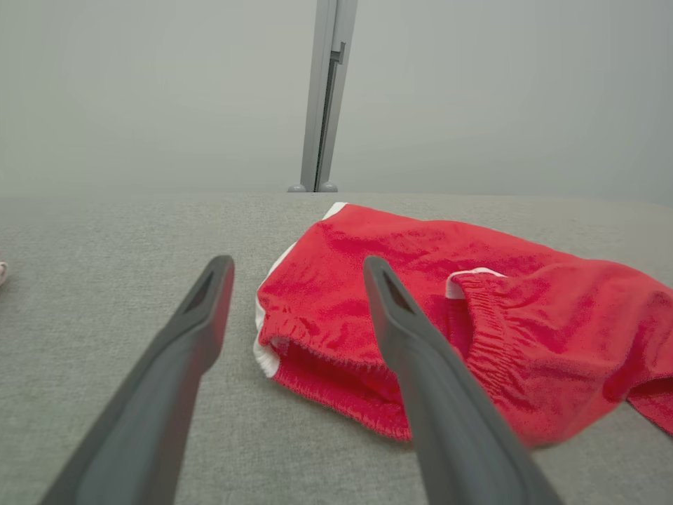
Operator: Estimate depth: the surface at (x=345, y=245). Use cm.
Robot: 25.6 cm.
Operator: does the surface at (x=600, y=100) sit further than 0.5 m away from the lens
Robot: Yes.
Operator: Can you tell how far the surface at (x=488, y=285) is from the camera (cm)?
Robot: 20.9 cm.
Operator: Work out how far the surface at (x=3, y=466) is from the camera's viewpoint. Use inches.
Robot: 5.4 in.
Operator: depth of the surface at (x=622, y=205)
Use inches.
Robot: 19.1 in.
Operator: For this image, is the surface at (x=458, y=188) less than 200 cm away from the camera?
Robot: Yes.
